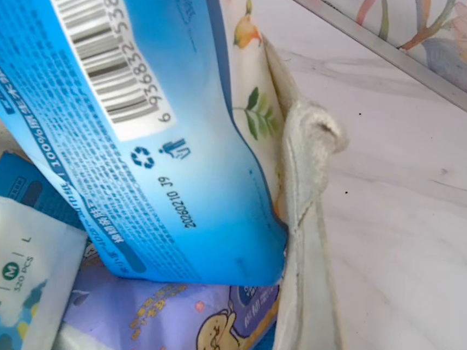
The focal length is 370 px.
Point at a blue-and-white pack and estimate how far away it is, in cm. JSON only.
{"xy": [90, 11], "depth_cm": 8.9}
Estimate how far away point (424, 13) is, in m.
0.430
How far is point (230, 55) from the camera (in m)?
0.109
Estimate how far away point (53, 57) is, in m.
0.098
